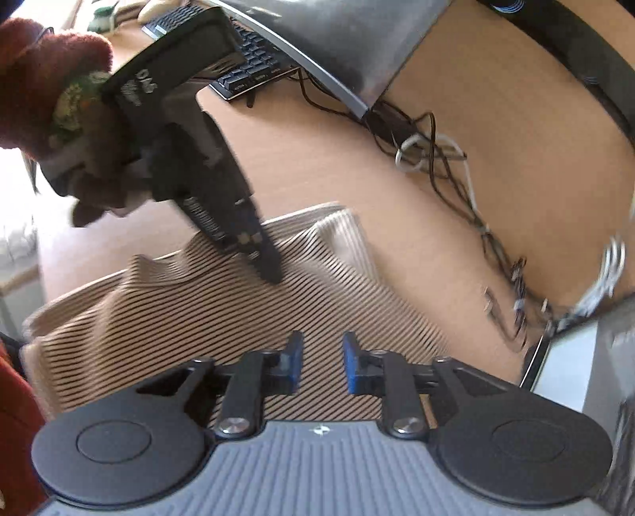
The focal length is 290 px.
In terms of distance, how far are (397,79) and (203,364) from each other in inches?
20.38

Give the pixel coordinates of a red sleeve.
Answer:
(44, 72)

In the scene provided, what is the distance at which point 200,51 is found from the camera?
4.36 inches

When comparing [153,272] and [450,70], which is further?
[450,70]

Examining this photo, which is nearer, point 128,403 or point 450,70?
point 128,403

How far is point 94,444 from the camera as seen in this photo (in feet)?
0.132

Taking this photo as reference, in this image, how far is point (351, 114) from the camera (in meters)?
0.457

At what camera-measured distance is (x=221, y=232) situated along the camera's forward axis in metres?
0.186

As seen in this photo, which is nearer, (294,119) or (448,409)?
(448,409)

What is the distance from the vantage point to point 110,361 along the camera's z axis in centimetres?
15.6

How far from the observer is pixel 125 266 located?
0.756ft

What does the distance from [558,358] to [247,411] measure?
410 mm

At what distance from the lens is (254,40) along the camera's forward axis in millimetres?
372

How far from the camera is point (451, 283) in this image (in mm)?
374

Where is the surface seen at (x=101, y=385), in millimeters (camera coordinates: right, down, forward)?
(-142, 74, 147)

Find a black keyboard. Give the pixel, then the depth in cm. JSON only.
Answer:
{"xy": [246, 76], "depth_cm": 35.9}

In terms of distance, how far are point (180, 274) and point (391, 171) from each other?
0.343 metres

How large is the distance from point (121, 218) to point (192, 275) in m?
0.120

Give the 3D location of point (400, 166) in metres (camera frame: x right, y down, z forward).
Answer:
(0.123, -0.161, 0.441)
